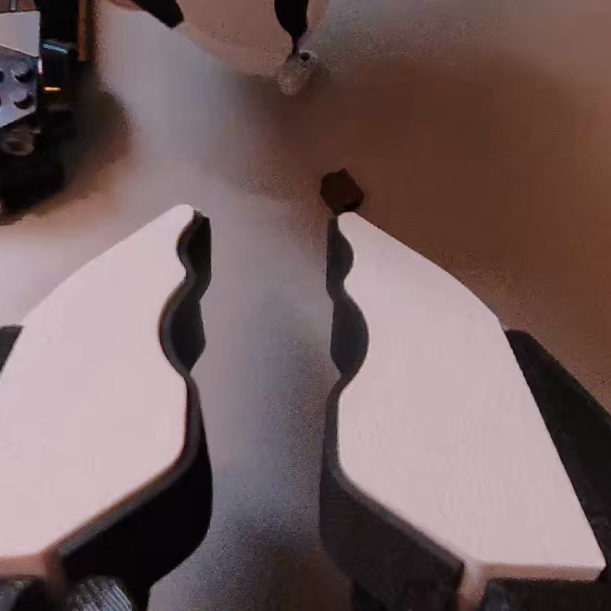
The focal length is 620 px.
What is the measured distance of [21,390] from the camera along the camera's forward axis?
8.1 centimetres

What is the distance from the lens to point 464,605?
6.6cm

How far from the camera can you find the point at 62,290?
0.323ft

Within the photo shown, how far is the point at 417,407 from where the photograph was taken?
0.082 meters

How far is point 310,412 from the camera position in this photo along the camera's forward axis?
0.536ft

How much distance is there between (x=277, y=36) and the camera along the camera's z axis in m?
0.153

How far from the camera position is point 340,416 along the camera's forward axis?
0.080 m

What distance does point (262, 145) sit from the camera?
18.4 cm

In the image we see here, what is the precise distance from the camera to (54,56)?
0.163m
